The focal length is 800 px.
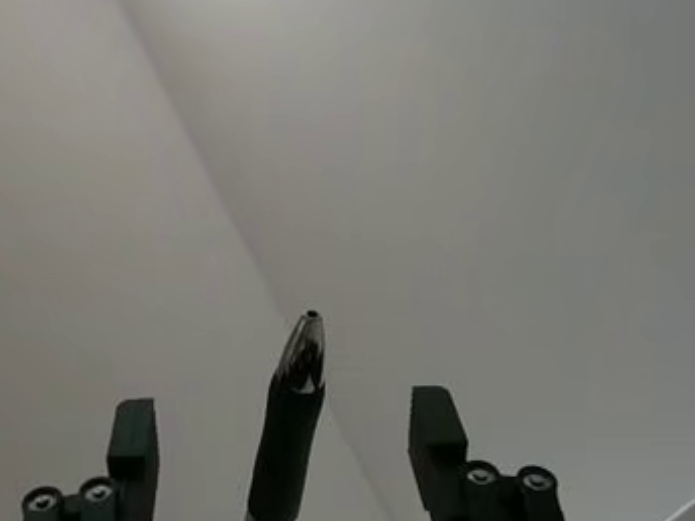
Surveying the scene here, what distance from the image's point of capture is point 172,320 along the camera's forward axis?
0.845 m

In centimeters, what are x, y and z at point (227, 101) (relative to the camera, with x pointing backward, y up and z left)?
(-89.7, 18.2, 13.8)

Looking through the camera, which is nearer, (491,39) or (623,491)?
(491,39)

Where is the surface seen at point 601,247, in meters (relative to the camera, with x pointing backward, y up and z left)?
(-0.576, 0.010, -0.175)

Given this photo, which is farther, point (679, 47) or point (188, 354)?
point (188, 354)

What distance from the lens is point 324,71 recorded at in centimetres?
73.2

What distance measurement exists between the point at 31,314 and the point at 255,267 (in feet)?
0.917

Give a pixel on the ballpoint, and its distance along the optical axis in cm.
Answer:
(281, 479), 17.9 cm

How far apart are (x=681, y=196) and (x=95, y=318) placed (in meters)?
0.543

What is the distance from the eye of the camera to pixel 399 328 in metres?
0.808

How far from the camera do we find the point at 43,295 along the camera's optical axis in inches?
29.72

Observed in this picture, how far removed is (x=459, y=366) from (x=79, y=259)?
385mm

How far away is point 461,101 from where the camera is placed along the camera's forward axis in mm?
618

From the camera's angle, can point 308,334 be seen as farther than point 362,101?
No

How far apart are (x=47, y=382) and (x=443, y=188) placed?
0.409 m

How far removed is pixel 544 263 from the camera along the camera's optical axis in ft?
2.044

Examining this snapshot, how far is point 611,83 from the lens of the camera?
1.690 feet

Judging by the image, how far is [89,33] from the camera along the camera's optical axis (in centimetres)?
84.5
